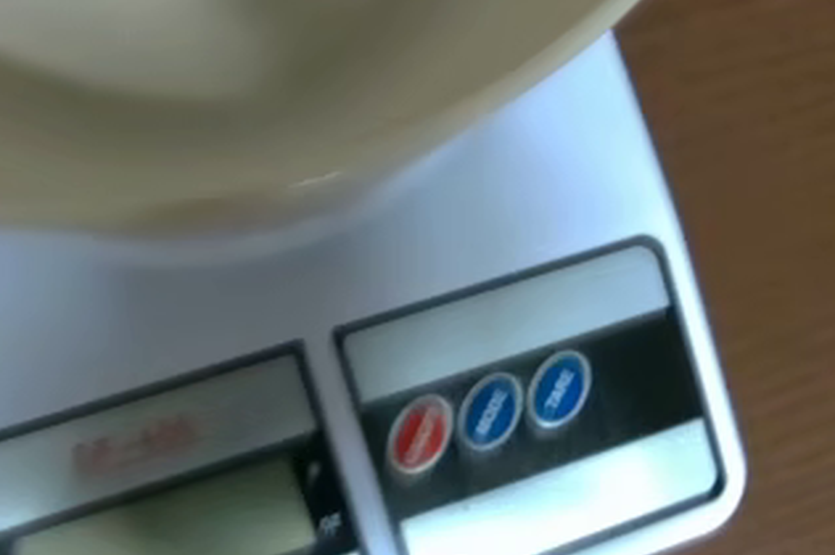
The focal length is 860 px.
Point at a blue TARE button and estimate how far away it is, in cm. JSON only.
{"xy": [564, 379], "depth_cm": 16.6}
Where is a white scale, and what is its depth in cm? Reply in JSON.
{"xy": [215, 440], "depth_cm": 15.6}
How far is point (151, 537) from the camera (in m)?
0.15
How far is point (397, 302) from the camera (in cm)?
16.1
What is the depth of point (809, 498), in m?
0.19
